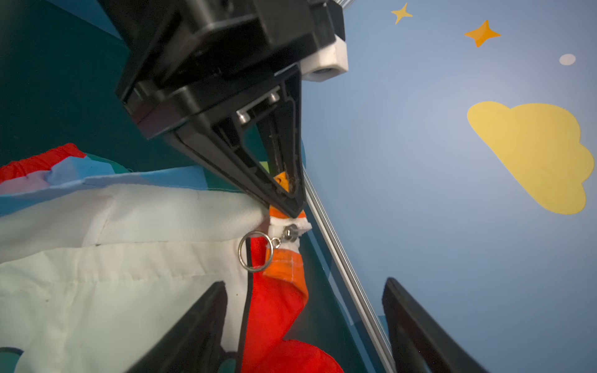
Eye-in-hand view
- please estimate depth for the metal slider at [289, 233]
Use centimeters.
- 12.7 cm
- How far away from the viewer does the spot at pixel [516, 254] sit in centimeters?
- 40.7 cm
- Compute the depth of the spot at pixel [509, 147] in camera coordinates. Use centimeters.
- 43.6 cm
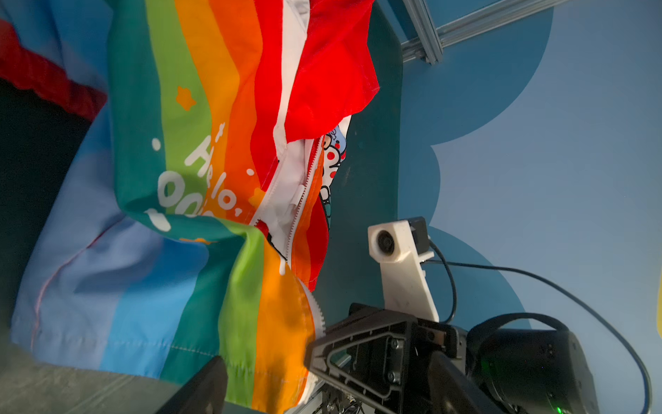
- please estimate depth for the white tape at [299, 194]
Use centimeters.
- 31.6 cm
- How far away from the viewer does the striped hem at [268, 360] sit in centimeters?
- 14.0 cm
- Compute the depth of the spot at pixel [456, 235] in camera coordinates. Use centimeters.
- 60.7 cm
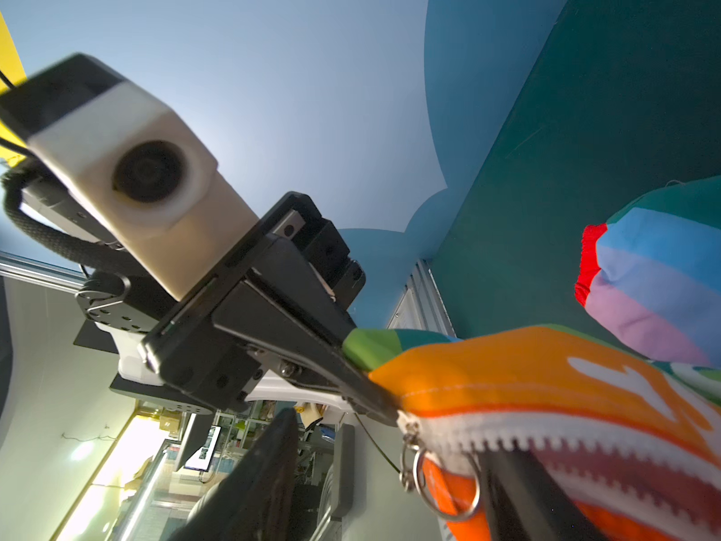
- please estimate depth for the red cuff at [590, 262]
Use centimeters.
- 25.8 cm
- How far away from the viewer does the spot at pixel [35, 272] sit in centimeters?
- 67.9 cm
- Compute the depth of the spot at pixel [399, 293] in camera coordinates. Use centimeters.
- 77.1 cm
